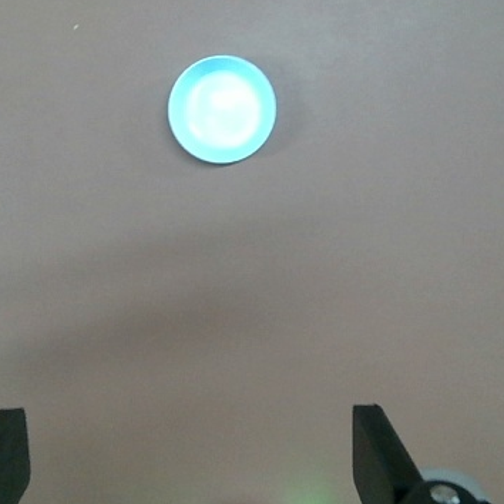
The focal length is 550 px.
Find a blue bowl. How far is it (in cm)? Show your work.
Location: (224, 108)
Edge pixels: (167, 110), (276, 110)
Size in pixels = 276 − 167 = 109 px
Real size ≈ 12.7 cm
Distance = focal length × real size ÷ size in pixels = 550 × 12.7 ÷ 109 = 64.1 cm
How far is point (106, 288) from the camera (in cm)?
70.3
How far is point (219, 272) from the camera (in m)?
0.697
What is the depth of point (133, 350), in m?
0.715
